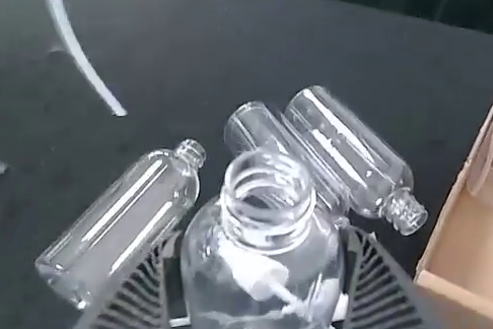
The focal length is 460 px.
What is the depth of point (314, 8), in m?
0.415
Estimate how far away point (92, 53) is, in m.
0.375
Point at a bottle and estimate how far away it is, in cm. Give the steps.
Location: (136, 214)
Opposite edges: (56, 292), (203, 149)
Size in the image = √((203 − 56)² + (292 − 149)²) = 205 px
Actual size ≈ 11.9 cm
Depth = focal length × actual size / size in the image = 460 × 11.9 / 205 = 26.7 cm
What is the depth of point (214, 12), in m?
0.411
